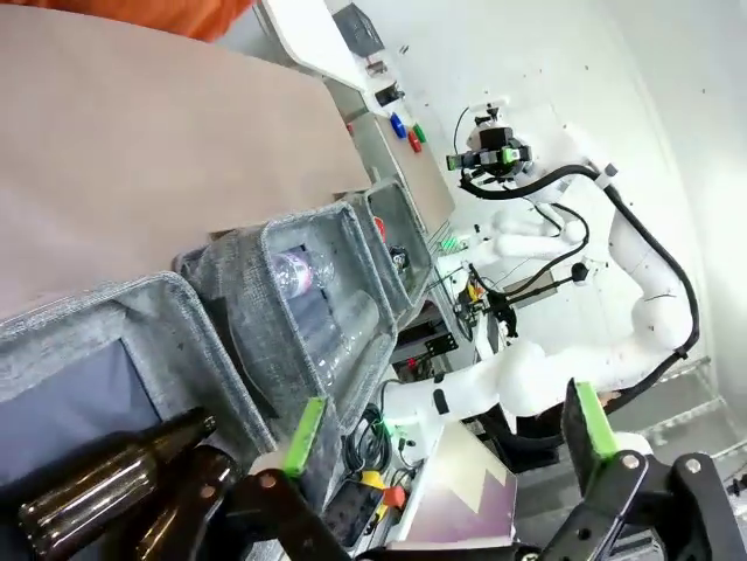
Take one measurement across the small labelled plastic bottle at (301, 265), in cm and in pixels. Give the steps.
Actual span: about 5.8 cm
Edges: (297, 251), (310, 289)
Apparent span = sqrt((310 - 297)^2 + (289 - 251)^2) = 40 px
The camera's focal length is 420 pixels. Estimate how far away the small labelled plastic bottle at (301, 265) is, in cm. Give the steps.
Depth = focal length * actual span / apparent span = 420 * 5.8 / 40 = 60.9 cm
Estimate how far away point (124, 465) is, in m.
0.23
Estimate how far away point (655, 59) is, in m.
2.14
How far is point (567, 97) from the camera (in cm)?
268.9
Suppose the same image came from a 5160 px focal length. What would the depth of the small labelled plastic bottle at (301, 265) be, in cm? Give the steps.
Depth = focal length * actual span / apparent span = 5160 * 5.8 / 40 = 748.2 cm
